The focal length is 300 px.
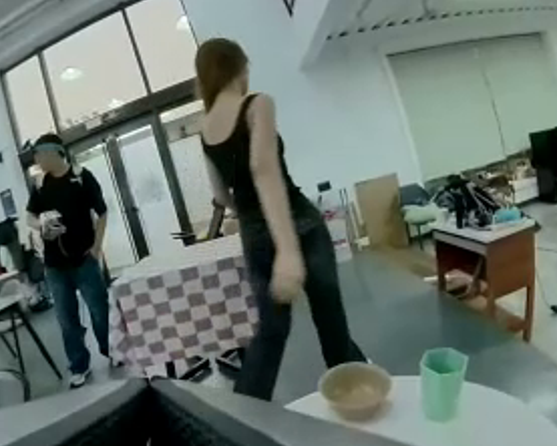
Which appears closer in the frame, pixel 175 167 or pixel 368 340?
pixel 368 340

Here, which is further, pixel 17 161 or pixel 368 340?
pixel 17 161

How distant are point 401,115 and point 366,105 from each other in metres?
0.49

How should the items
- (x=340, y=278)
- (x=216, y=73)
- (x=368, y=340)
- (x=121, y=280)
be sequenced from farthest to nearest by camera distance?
(x=340, y=278), (x=368, y=340), (x=121, y=280), (x=216, y=73)

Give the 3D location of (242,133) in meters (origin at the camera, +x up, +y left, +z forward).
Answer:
(0.301, 0.110, 1.018)

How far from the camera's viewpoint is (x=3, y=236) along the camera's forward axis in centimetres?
319.2

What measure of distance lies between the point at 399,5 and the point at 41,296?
6.17 meters

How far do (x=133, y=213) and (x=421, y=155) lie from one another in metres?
4.09

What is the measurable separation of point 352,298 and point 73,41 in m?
5.20

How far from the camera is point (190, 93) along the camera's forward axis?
397.6 cm

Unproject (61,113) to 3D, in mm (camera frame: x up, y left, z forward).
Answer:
(1798, 3214, 3721)

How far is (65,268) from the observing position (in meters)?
1.70

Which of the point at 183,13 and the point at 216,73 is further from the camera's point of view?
the point at 183,13

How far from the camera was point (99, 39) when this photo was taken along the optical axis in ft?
12.13

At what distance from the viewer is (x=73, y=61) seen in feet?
12.04

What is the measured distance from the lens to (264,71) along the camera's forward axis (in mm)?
3871

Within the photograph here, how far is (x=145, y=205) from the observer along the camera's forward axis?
13.379 ft

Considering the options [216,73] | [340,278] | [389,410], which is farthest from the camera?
[340,278]

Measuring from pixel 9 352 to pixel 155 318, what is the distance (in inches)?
87.83

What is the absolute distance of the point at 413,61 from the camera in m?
4.15

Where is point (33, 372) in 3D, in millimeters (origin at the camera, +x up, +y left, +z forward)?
(-1274, 1871, 1745)

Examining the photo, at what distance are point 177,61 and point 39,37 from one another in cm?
235.2

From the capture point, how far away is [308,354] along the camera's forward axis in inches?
73.08
